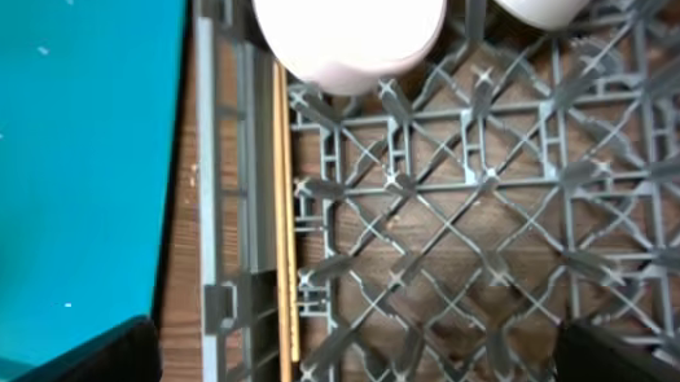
How long would a straight line from the wooden chopstick seen at (288, 214) to pixel (310, 334) be in mm?
Answer: 96 millimeters.
Which one is more in the foreground, pixel (557, 223) or pixel (33, 241)?
Answer: Pixel (557, 223).
Now determine: the wooden chopstick seen at (288, 214) or pixel (45, 146), which is farther from the camera?
Answer: Pixel (45, 146).
Estimate the camera's range to pixel (310, 334). I need it in mm.
Answer: 327 millimeters.
please estimate depth for pixel (577, 303)
I need it in mm.
Answer: 271 millimeters.
